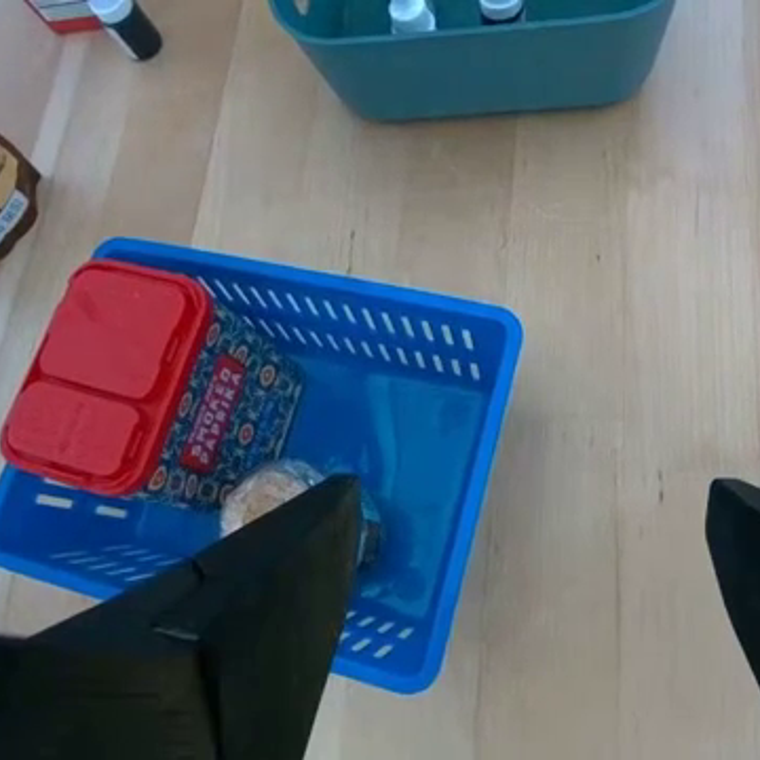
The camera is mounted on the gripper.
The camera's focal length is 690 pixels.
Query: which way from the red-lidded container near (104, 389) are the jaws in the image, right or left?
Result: right
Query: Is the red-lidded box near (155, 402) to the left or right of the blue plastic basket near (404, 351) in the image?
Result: left
